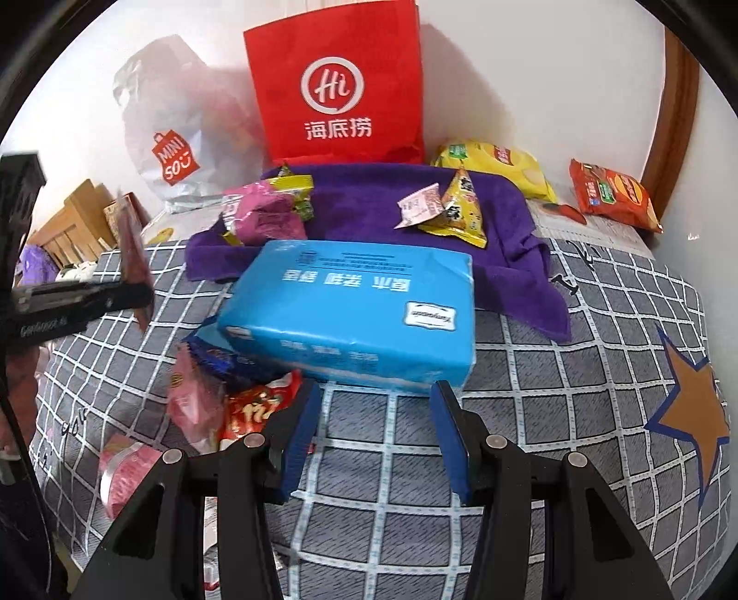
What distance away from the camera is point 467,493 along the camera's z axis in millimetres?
63

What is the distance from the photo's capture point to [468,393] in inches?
6.93

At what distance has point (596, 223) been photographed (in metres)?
0.318

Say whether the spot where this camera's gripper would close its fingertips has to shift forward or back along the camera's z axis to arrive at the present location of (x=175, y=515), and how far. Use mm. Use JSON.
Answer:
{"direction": "back", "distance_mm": 89}

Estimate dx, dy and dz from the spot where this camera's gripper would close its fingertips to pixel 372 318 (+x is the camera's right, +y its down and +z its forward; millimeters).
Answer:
(-2, -34, 21)

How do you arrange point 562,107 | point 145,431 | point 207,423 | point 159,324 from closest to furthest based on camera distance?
point 207,423
point 145,431
point 159,324
point 562,107

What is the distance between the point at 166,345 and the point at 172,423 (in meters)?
0.085

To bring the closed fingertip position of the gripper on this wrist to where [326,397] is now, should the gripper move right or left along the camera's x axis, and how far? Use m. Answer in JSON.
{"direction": "left", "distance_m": 0.033}

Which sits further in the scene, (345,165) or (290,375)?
(345,165)

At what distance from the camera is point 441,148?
14.39 inches

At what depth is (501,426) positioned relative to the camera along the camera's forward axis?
15.8 cm

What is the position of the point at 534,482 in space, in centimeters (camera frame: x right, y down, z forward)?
(4.5, 4.7, 6.0)

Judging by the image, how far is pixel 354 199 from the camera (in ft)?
1.133

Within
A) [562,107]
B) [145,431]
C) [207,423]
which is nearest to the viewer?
[207,423]

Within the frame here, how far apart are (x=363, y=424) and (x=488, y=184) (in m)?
0.318

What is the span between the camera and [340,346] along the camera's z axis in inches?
5.73

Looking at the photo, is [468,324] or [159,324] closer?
[468,324]

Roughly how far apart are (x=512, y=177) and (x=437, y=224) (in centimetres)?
16.7

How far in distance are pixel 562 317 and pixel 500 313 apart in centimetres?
5.4

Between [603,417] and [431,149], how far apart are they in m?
0.447

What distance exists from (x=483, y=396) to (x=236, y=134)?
0.462m

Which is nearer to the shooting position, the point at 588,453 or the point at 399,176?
the point at 588,453

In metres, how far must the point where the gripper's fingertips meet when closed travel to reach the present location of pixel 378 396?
0.054

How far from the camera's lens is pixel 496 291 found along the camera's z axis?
0.673 ft

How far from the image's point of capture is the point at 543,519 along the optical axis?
0.369ft

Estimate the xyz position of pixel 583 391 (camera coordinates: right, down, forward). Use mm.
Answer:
(154, 57, 162)

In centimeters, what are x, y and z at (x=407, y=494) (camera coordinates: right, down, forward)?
(1.8, 10.3, 13.9)
